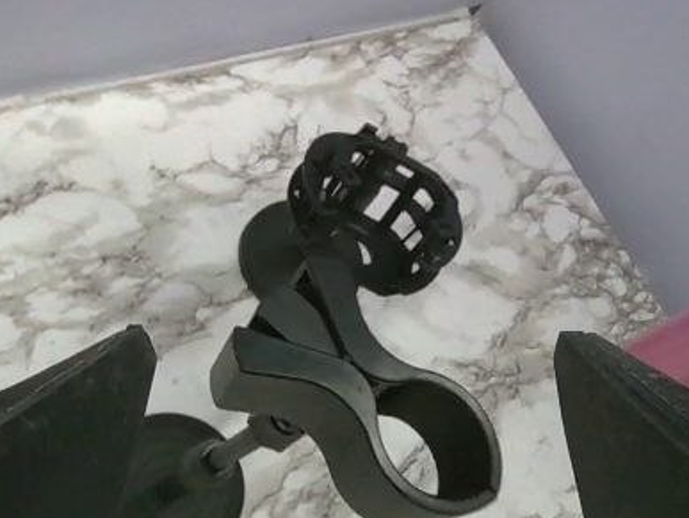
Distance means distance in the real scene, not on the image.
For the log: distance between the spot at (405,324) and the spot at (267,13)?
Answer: Straight line: 31.7 cm.
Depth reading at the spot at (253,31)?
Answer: I'd estimate 66.8 cm.
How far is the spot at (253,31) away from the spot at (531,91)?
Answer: Looks like 36.6 cm.
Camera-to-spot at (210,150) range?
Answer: Depth: 62.0 cm.
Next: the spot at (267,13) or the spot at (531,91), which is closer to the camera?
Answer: Should be the spot at (267,13).
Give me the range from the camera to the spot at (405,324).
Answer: About 62.8 cm from the camera.
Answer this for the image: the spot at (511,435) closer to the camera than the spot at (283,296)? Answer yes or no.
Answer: no
